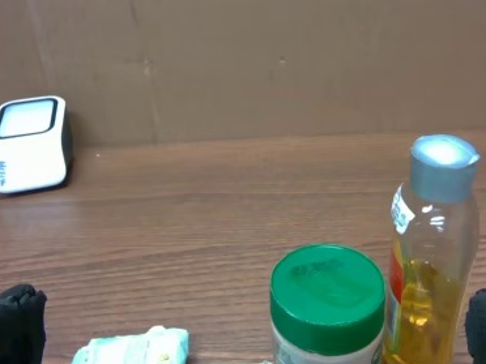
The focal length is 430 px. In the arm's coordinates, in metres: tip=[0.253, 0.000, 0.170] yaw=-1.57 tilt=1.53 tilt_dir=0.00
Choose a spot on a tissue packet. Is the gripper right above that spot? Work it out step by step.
Tissue packet: pixel (139, 362)
Going straight down, the gripper lands: below the picture
Error right in the picture: about -0.085 m
Error up in the picture: about 0.104 m
Picture right, in the arm's axes = (cos(yaw), sin(yaw)) = (cos(-1.57), sin(-1.57)) = (0.001, -1.000)
Picture up, in the arm's axes = (-sin(yaw), cos(yaw)) = (1.000, 0.001)
Move = error right * picture right + error up * picture up = -0.085 * (0.001, -1.000) + 0.104 * (1.000, 0.001) = (0.104, 0.085) m
Goal = tip + move = (0.253, 0.000) + (0.104, 0.085) = (0.357, 0.085) m
Distance to move = sqrt(0.104^2 + 0.085^2) = 0.134 m
Lined up (within 0.02 m)? 0.134 >= 0.02, so no
